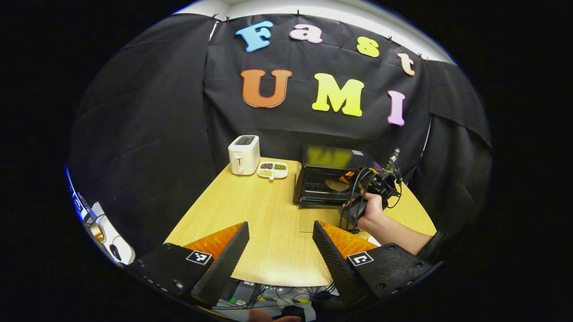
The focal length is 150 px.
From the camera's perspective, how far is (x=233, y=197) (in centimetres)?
49.6

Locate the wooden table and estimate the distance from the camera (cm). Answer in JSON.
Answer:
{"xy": [250, 214], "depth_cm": 43.2}

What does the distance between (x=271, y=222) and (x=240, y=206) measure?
12.7 centimetres

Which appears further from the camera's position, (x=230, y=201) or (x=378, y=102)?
(x=378, y=102)

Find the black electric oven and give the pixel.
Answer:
[329, 176]

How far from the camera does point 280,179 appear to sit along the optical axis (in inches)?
24.77

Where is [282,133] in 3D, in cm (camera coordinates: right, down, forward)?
(-2.2, -21.3, 81.5)

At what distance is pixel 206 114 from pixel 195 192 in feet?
1.794

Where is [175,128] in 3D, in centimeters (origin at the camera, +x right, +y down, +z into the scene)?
(-54.4, -20.9, 52.4)

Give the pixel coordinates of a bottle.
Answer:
(393, 160)

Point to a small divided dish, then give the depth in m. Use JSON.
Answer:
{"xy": [272, 169], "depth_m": 0.669}

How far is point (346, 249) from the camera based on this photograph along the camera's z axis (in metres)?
0.084

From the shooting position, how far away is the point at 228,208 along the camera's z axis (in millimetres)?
442

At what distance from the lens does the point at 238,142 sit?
62.8cm

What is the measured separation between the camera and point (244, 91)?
2.287 feet

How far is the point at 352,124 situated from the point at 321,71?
41.6 cm

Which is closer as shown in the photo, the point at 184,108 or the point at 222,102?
the point at 184,108

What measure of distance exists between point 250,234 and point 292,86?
81.8 cm

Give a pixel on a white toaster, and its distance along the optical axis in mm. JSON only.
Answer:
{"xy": [244, 154], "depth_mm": 570}

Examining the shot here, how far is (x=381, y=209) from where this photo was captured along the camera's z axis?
0.830 ft

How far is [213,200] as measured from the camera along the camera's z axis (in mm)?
460
